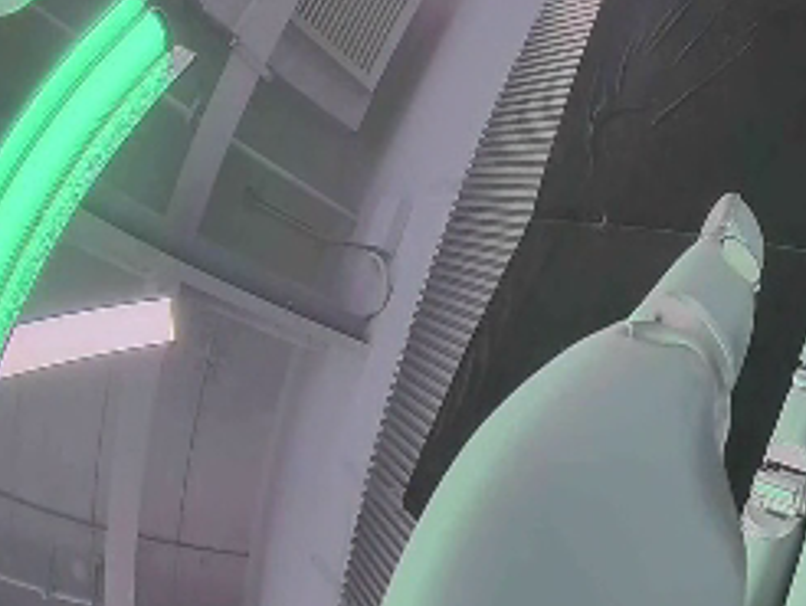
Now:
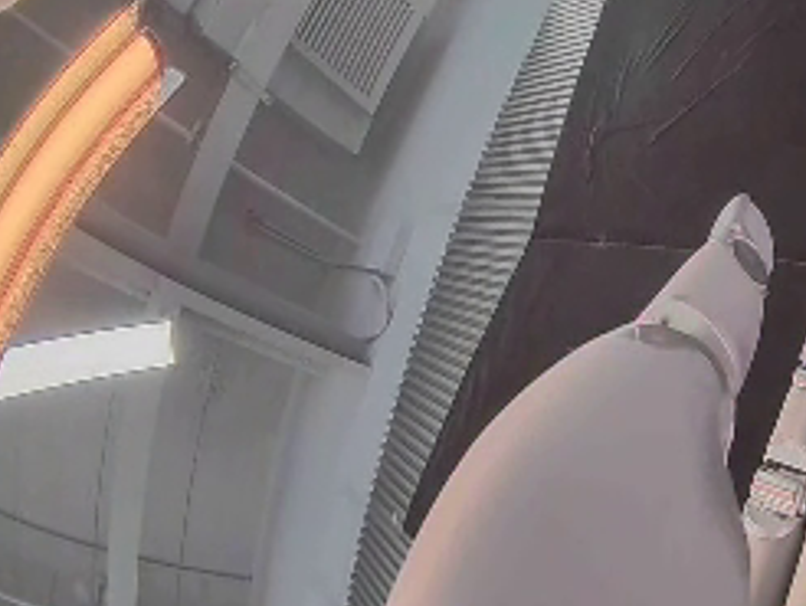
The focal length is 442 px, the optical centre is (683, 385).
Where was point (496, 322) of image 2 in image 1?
[496, 302]
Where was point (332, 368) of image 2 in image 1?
[331, 345]
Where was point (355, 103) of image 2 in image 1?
[355, 79]
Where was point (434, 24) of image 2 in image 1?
[435, 1]
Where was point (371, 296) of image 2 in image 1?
[370, 273]
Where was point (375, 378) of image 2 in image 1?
[373, 354]
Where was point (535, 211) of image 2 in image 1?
[536, 191]
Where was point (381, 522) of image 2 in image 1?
[380, 498]
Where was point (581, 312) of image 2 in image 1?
[582, 292]
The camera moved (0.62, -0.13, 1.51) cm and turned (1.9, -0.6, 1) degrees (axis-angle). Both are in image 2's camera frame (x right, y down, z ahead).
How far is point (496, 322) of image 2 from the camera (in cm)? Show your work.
In image 1: (496, 302)
Lens distortion: too large to triangulate
Depth by eye ≈ 109.5 cm
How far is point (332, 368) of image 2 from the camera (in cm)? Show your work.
In image 1: (331, 345)
Lens distortion: too large to triangulate
Depth by eye ≈ 142.1 cm
